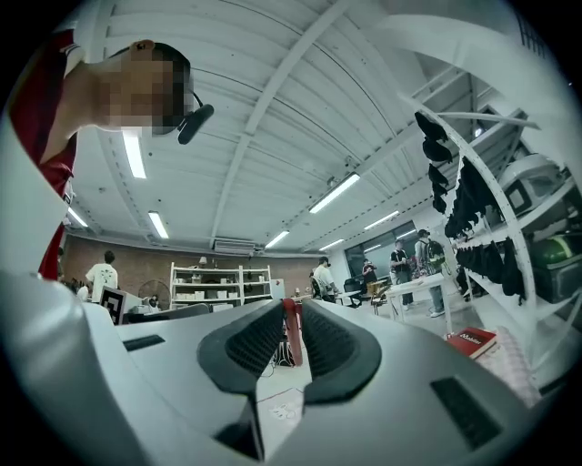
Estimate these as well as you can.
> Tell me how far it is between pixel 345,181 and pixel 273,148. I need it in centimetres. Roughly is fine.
127 cm
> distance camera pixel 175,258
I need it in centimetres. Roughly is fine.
374 cm
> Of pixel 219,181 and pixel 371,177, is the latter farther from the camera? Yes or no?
yes
